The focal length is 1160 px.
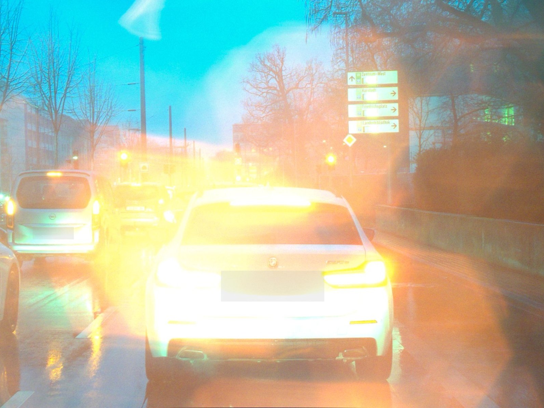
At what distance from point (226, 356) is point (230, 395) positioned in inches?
10.1

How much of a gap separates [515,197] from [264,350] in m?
16.8

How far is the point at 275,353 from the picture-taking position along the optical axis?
7.80m

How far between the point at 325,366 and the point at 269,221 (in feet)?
3.42

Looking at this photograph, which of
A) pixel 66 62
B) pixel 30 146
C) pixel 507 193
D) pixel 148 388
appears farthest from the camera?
pixel 66 62

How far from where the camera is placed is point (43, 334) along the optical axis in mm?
20342

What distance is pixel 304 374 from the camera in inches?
308

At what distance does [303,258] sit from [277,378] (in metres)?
0.82

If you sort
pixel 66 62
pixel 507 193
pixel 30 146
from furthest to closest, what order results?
pixel 66 62
pixel 507 193
pixel 30 146

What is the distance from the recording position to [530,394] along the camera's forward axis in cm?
774

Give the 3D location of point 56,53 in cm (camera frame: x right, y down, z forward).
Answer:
(-721, -500, 3889)

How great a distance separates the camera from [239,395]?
7759 mm

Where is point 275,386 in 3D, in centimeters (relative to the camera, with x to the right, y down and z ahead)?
(2, 121, 779)

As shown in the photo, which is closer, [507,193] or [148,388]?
[148,388]

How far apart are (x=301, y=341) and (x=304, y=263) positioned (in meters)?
0.52

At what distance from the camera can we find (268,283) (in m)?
7.88

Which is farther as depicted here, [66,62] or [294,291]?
[66,62]

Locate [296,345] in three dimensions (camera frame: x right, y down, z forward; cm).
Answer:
(17, 94, 776)

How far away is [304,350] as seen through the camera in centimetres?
786

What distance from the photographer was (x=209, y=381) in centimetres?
782

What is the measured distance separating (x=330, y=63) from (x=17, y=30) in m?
14.7

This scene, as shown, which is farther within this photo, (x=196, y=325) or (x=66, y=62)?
(x=66, y=62)

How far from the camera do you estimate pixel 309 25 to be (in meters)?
40.7
